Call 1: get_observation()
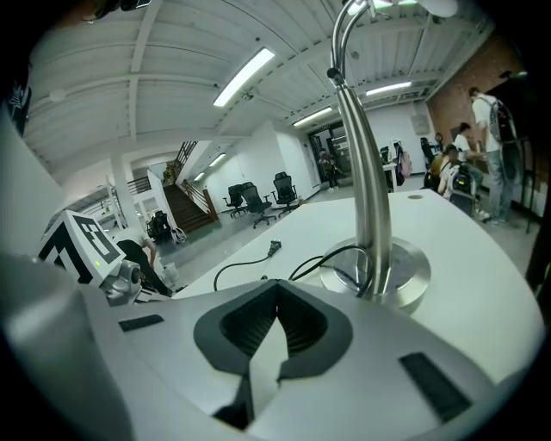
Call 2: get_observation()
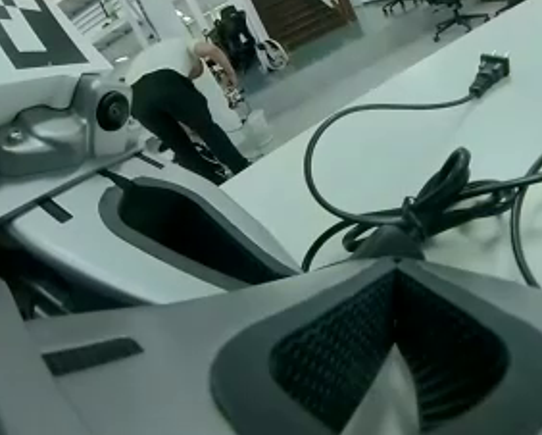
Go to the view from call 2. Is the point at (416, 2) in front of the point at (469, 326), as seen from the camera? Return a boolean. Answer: false
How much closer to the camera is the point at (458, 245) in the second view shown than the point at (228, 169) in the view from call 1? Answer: 4.73 meters
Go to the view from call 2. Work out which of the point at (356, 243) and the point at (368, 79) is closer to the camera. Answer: the point at (356, 243)
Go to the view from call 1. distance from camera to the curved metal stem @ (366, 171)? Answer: ~0.11 meters
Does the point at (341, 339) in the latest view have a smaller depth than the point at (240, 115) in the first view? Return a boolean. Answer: true
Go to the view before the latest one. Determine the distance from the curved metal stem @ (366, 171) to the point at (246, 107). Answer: ~3.18 meters
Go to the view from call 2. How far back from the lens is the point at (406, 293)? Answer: ~0.09 meters
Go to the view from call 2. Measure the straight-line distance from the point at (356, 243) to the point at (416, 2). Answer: ~4.64 meters
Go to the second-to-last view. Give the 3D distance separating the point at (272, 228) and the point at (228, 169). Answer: ~5.18 meters
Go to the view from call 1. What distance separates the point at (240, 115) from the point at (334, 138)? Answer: ~3.58 meters
